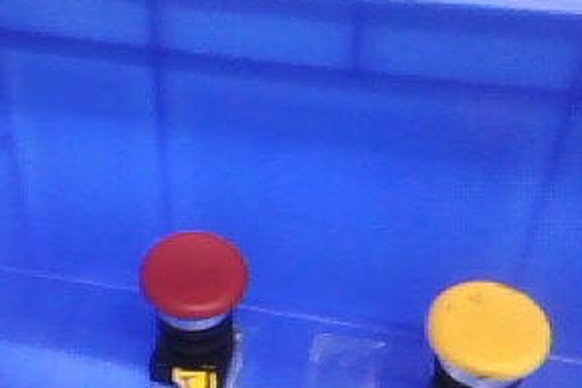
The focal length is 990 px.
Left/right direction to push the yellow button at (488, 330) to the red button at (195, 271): left.
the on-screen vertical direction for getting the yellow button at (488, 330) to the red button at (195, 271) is up
